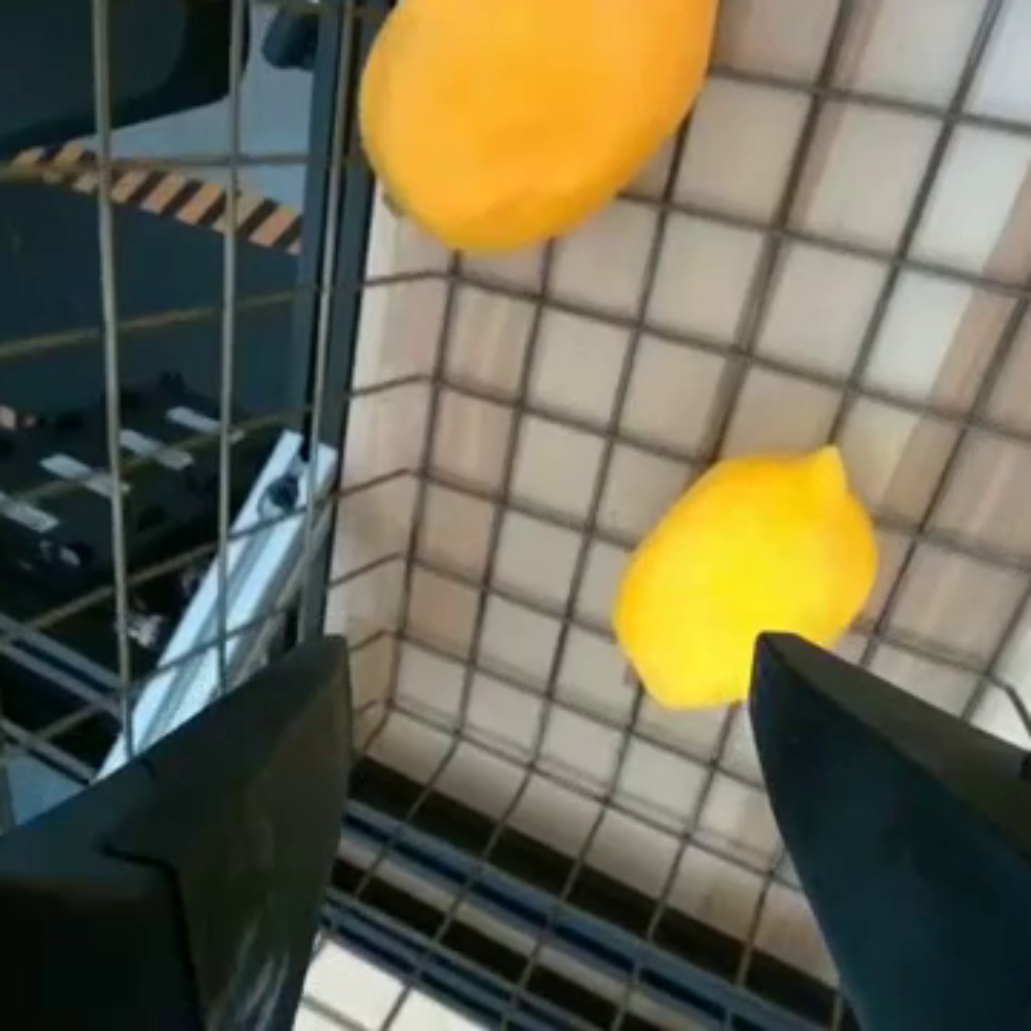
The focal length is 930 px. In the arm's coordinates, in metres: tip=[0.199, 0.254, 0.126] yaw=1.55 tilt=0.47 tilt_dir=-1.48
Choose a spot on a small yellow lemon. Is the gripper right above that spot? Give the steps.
Small yellow lemon: pixel (751, 568)
Going straight down, the gripper lands at: (768, 405)
Offset right in the image ≈ 0.007 m
Offset up in the image ≈ -0.022 m
Image right, in the arm's axes = (cos(yaw), sin(yaw)) = (cos(1.55), sin(1.55)) = (0.021, 1.000)
Image up, in the arm's axes = (-sin(yaw), cos(yaw)) = (-1.000, 0.021)
Move = offset right × image right + offset up × image up = 0.007 × (0.021, 1.000) + (-0.022) × (-1.000, 0.021) = (0.022, 0.007) m
Target = tip + move = (0.199, 0.254) + (0.022, 0.007) = (0.221, 0.261) m
Length of the move = √(0.022² + 0.007²) = 0.023 m
Lined up (within 0.02 m)? 0.023 ≥ 0.02, so no
